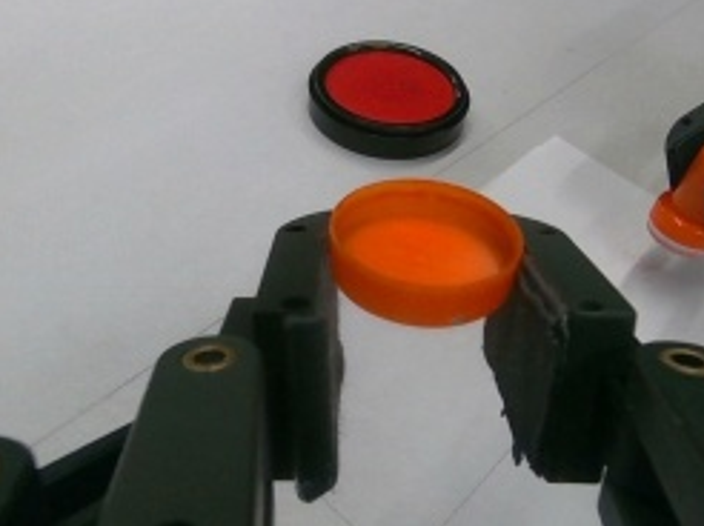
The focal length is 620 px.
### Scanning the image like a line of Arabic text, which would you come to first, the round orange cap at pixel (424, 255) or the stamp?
the stamp

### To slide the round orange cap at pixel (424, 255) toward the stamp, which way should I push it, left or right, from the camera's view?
right

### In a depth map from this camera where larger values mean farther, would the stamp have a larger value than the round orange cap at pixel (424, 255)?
yes

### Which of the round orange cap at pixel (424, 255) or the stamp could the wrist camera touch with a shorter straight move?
the round orange cap

